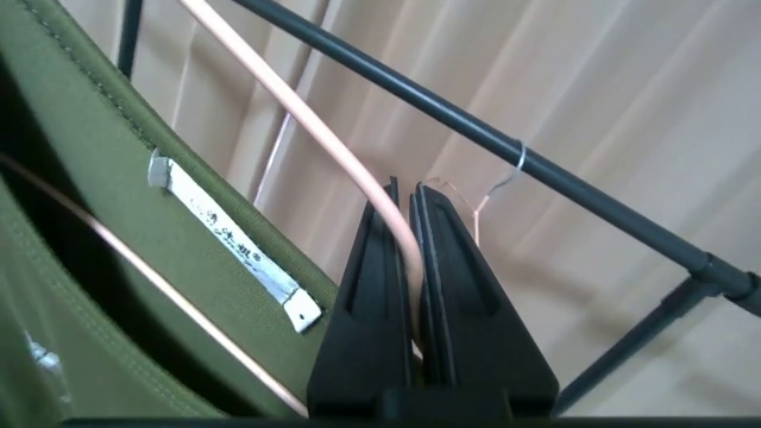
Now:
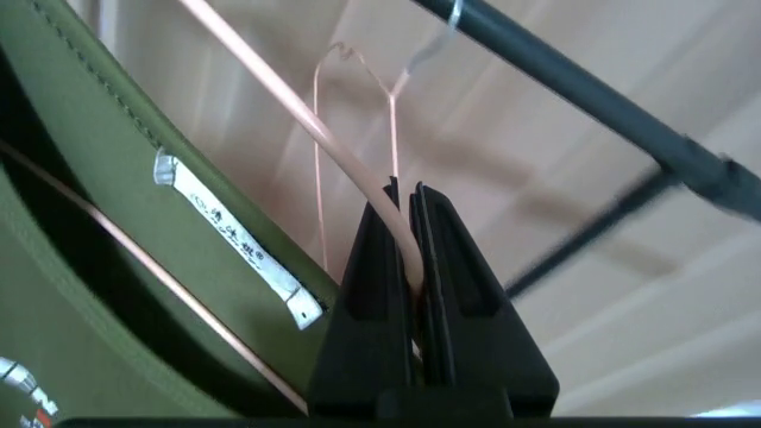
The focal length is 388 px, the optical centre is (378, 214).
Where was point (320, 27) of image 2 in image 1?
[424, 165]
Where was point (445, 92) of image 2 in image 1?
[518, 217]
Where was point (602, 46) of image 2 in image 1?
[650, 190]
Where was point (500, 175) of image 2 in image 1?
[567, 292]
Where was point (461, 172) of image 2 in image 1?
[532, 287]
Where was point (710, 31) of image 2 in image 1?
[745, 183]
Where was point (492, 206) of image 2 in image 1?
[562, 321]
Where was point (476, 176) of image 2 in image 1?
[545, 291]
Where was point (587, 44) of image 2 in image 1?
[637, 188]
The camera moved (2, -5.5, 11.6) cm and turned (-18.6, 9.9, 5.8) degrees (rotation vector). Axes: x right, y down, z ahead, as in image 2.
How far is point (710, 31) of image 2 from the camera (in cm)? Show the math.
Match in image 1: (745, 183)
Lens distortion: small
With the camera's turn undone = (745, 183) rotated by (18.6, -9.9, -5.8) degrees = (650, 28)
Shift in x = 650 − 710 = -60 px
Pixels from centre = 650 − 378 = 272 px
Depth = (focal length × move right − pixels from centre × move ahead) ÷ shift = (388 × 2 − 272 × 11.6) ÷ (-60) = (776 − 3155.2) ÷ (-60) = -2379.2 ÷ (-60) = 39.7 cm
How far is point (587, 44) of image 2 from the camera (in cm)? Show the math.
Match in image 1: (637, 188)
Lens distortion: small
With the camera's turn undone = (637, 188) rotated by (18.6, -9.9, -5.8) degrees = (556, 39)
Shift in x = 556 − 587 = -31 px
Pixels from centre = 556 − 378 = 178 px
Depth = (focal length × move right − pixels from centre × move ahead) ÷ shift = (388 × 2 − 178 × 11.6) ÷ (-31) = (776 − 2064.8) ÷ (-31) = -1288.8 ÷ (-31) = 41.6 cm
